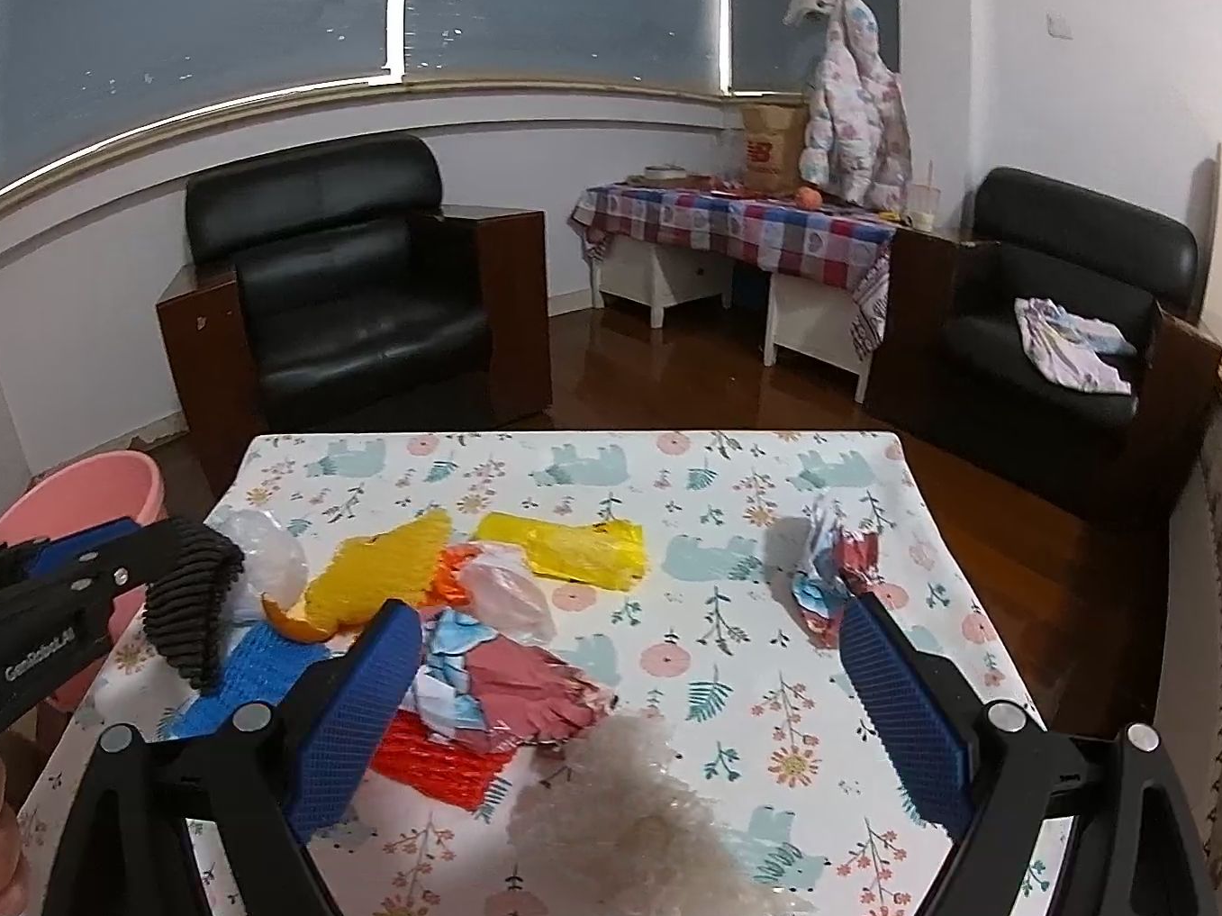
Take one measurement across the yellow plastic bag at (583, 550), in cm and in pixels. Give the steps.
True span: about 9.2 cm
Opposite edges: (474, 538), (645, 557)
Span in the image = sqrt((645 - 474)^2 + (557 - 538)^2) = 172 px
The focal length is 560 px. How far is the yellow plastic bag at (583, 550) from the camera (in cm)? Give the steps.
Distance = focal length * true span / span in the image = 560 * 9.2 / 172 = 30.0 cm
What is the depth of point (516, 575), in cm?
24.1
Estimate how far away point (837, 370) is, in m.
1.794
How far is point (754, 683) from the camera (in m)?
0.235
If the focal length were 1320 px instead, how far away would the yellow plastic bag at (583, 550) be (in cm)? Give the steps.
Distance = focal length * true span / span in the image = 1320 * 9.2 / 172 = 70.6 cm
